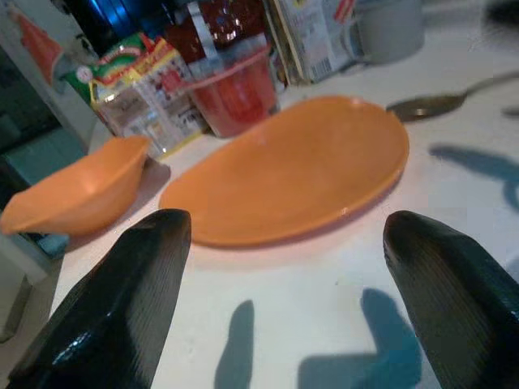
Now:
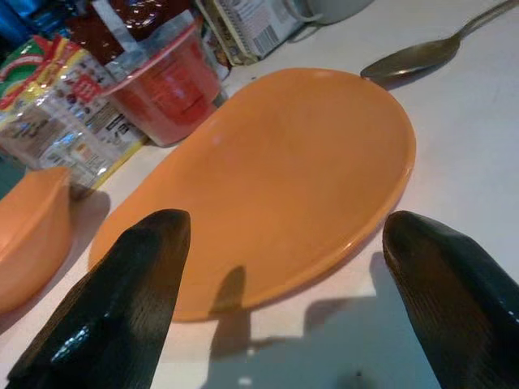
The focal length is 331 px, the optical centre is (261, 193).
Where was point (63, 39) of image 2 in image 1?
[162, 40]
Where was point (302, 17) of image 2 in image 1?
[354, 55]
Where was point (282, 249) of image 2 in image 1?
[300, 215]
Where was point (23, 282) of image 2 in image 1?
[102, 214]
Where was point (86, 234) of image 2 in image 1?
[149, 192]
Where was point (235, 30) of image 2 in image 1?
[297, 56]
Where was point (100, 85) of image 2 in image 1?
[182, 80]
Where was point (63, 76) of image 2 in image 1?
[157, 69]
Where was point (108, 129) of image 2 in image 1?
[179, 115]
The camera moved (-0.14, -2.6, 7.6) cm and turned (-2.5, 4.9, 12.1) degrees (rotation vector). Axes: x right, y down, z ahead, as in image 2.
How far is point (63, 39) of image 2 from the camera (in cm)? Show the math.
Match in image 1: (162, 40)
Lens distortion: small
With the camera's turn undone = (162, 40) rotated by (2.5, -4.9, -12.1) degrees = (94, 45)
Shift in x = 94 - 63 = 31 px
Pixels from centre = 94 - 261 = -167 px
Depth = (focal length * move right - pixels from centre * move ahead) / shift = (331 * (-0.14) - (-167) * 7.6) / 31 = (-46.34 - (-1269.2)) / 31 = 1222.86 / 31 = 39.4 cm
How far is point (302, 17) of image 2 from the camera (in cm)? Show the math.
Match in image 1: (354, 55)
Lens distortion: small
With the camera's turn undone = (354, 55) rotated by (2.5, -4.9, -12.1) degrees = (294, 27)
Shift in y = 27 - 17 = 10 px
Pixels from centre = 27 - 193 = -166 px
Depth = (focal length * move down - pixels from centre * move ahead) / shift = (331 * (-2.6) - (-166) * 7.6) / 10 = (-860.6 - (-1261.6)) / 10 = 401 / 10 = 40.1 cm
